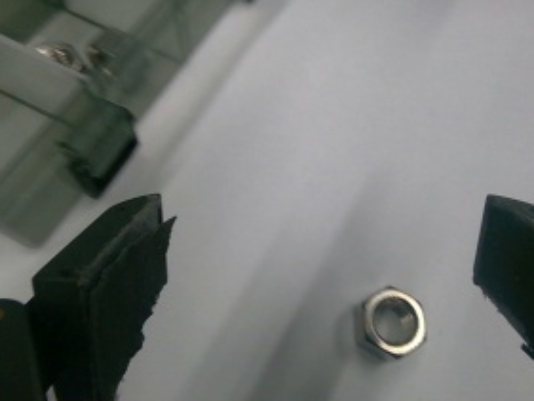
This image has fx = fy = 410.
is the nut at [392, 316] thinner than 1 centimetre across No.
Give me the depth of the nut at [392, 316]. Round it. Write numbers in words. Fourteen centimetres.
